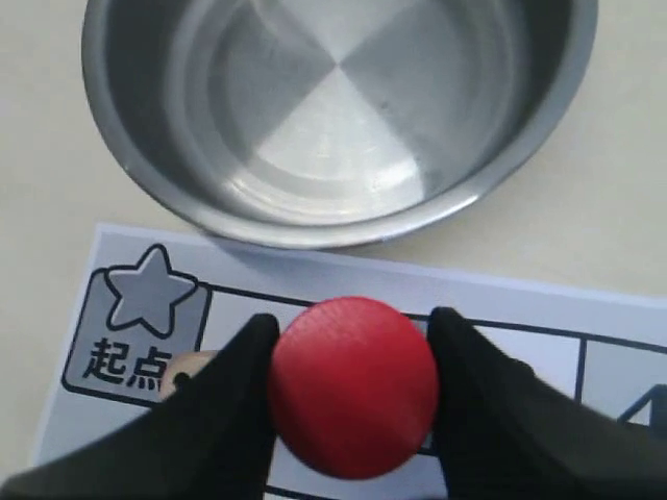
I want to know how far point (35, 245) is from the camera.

221mm

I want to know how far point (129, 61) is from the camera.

205mm

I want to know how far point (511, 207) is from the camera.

196mm

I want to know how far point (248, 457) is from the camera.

86mm

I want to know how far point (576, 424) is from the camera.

68mm

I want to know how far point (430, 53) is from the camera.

217mm

